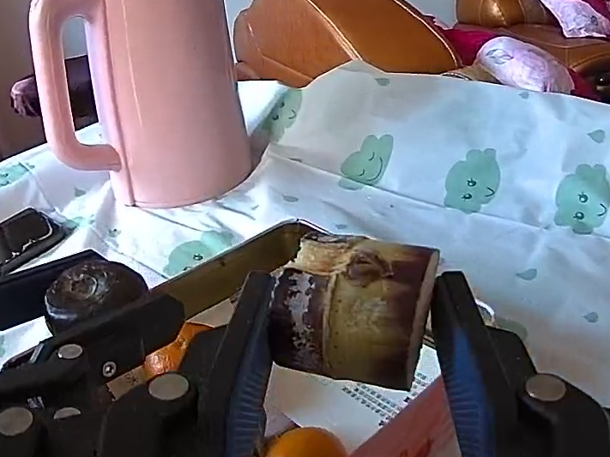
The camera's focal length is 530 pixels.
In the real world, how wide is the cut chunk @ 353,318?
3.2 centimeters

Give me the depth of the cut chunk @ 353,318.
9.9 centimeters

